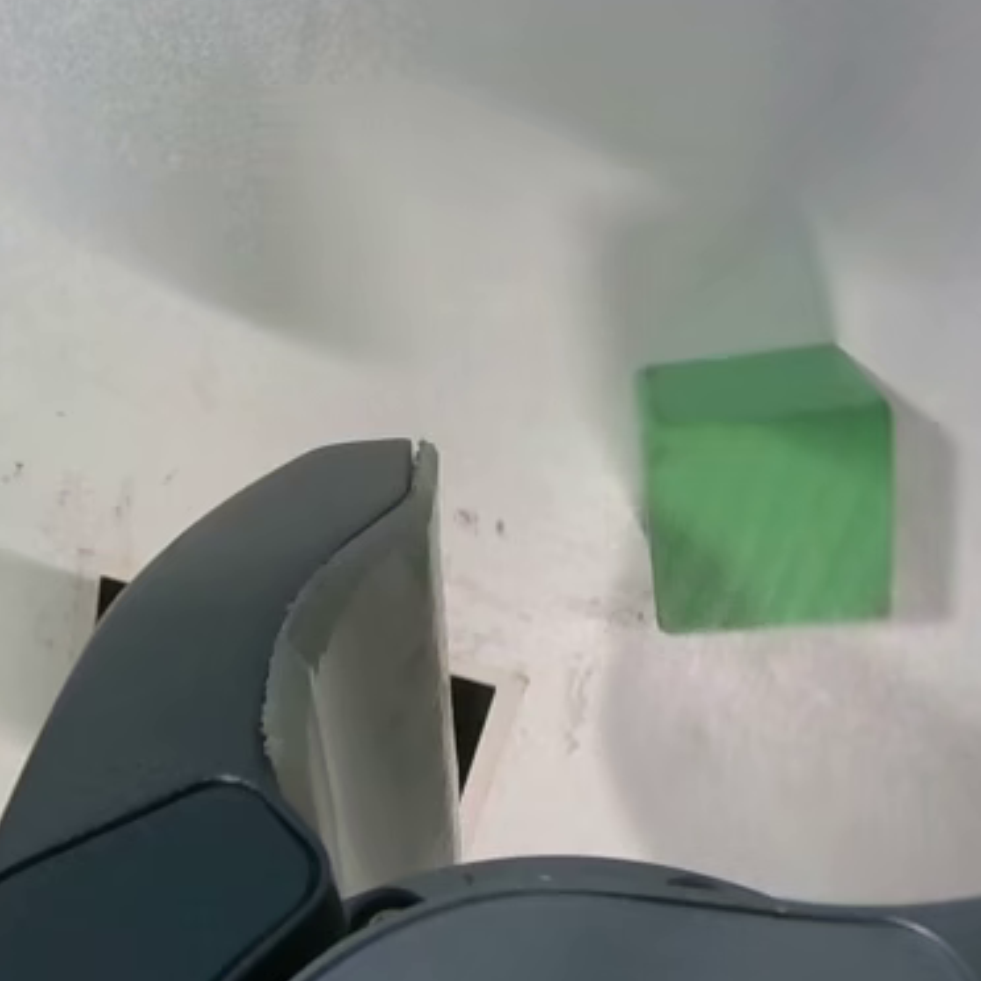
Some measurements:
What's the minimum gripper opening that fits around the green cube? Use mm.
approx. 40 mm
